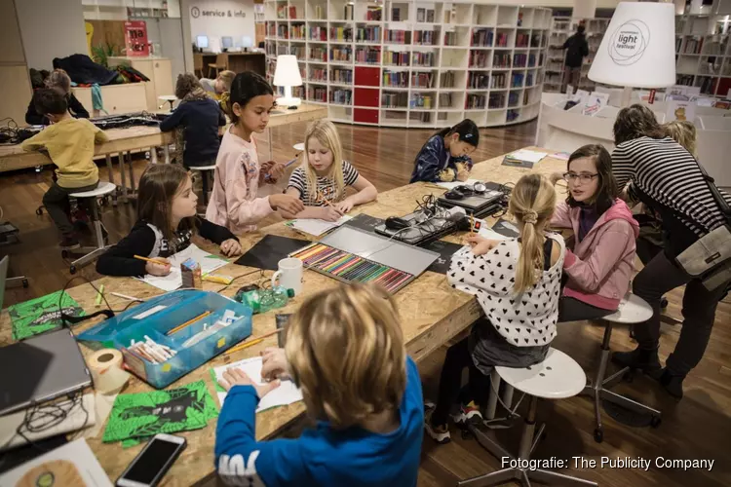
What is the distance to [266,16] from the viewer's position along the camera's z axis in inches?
400

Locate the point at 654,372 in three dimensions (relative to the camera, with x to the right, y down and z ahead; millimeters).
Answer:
(1575, 704, 2744)

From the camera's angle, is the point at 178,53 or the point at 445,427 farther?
the point at 178,53

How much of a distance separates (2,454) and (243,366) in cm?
55

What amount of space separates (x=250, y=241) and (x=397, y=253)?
0.66m

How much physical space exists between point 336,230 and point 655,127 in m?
1.78

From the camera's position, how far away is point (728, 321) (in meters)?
3.35

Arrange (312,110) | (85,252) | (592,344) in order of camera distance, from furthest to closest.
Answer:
(312,110) → (85,252) → (592,344)

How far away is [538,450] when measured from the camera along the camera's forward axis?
2242mm

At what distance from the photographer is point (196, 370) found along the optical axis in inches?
54.7

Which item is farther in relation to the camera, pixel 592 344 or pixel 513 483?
pixel 592 344

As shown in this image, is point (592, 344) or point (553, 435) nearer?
point (553, 435)

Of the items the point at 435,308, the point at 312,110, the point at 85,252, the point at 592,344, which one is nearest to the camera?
the point at 435,308

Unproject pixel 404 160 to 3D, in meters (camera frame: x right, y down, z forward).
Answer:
(0.55, -1.16, 6.99)

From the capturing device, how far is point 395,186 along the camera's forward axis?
5.70 meters

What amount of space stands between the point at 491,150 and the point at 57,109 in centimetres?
578

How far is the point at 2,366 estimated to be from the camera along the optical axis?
1.25 meters

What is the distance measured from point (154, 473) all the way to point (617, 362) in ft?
8.57

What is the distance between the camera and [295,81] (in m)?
5.68

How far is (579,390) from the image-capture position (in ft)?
5.91

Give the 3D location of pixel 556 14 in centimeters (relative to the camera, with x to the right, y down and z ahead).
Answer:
(490, -590, 1294)

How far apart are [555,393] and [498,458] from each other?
0.58m

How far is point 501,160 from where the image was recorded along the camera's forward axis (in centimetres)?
382
